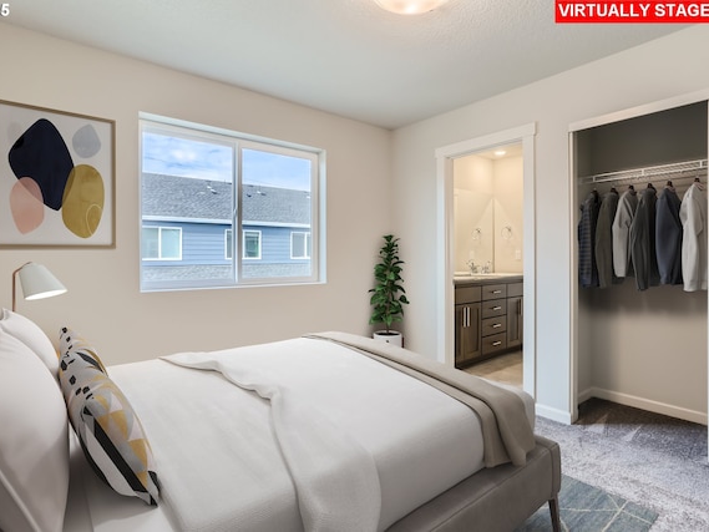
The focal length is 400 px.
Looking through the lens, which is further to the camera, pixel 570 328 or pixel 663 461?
pixel 570 328

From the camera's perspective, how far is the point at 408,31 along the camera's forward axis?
2422 mm

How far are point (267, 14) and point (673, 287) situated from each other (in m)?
3.40

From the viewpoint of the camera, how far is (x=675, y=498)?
78.9 inches

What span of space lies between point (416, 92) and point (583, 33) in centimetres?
124

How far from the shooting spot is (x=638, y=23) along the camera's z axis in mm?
2353

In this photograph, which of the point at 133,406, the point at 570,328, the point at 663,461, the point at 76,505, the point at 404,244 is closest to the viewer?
the point at 76,505

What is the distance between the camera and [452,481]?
138 centimetres

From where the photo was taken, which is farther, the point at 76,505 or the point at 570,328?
the point at 570,328

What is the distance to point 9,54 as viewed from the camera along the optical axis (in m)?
2.33

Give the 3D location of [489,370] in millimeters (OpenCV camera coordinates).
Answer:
(1430, 1113, 4305)

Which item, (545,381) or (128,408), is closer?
(128,408)

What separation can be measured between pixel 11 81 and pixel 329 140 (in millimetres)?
2307

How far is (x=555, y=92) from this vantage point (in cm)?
300

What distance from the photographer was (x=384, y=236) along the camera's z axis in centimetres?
429

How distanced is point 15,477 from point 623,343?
3873 mm

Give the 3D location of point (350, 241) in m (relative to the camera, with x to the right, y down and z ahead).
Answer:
(-0.04, -0.25, 4.02)

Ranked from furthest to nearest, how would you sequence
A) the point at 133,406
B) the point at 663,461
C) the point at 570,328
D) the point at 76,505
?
1. the point at 570,328
2. the point at 663,461
3. the point at 133,406
4. the point at 76,505

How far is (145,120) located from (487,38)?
2.41 m

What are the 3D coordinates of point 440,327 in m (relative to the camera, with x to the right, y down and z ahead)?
(0.82, 0.58, 3.86)

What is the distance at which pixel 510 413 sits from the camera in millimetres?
1599

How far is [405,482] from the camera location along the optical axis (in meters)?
1.23

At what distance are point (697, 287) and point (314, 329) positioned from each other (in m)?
2.88
